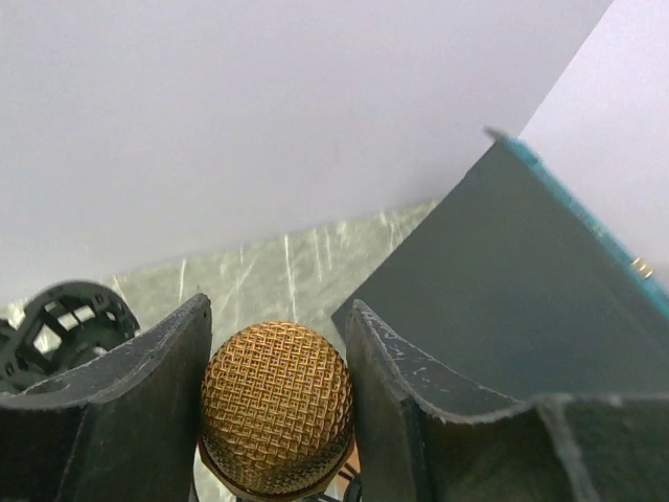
What's the 3D distance the gold microphone located at [277, 403] to the surface at [372, 374]? Tell me briefly.
Answer: Looks like 1.3 inches.
Can you tell if the surface at [355, 404] is closer to the camera than the surface at [372, 374]?
Answer: Nope
How far from the surface at [114, 130] is the surface at [16, 160]? Tell me briefly.
Answer: Just about 3.6 inches.
Which one is closer to the lens, the gold microphone located at [277, 403] or the surface at [114, 130], in this image? Answer in a sentence.
Answer: I'd say the gold microphone located at [277, 403].
Straight-line distance, the surface at [160, 476] to the surface at [528, 279]? Tell me briefly.
Answer: Just about 14.5 inches.
Camera-to-surface at [665, 300] range? Answer in a sentence.
Answer: It's 13.2 inches away.
Does the surface at [16, 160] lie farther from the camera than the surface at [160, 476]?
Answer: Yep
If I'm looking through this camera, how far away is the surface at [528, 279]? Tell me briefly.
Answer: Close to 15.6 inches.
